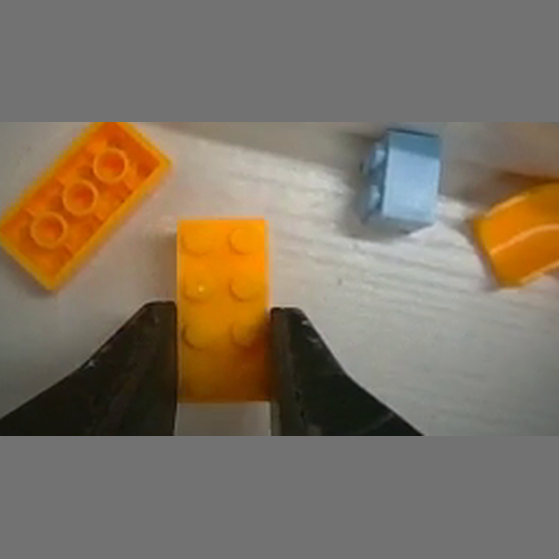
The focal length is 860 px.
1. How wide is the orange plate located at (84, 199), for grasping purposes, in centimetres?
1.7 cm.
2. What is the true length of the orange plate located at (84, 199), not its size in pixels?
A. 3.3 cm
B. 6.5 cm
A. 3.3 cm
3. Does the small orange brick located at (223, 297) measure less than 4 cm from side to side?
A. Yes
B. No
A. Yes
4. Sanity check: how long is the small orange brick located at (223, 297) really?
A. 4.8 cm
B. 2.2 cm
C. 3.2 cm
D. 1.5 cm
C. 3.2 cm
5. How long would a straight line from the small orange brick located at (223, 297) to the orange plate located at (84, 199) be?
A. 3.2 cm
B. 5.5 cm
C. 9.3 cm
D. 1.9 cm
A. 3.2 cm
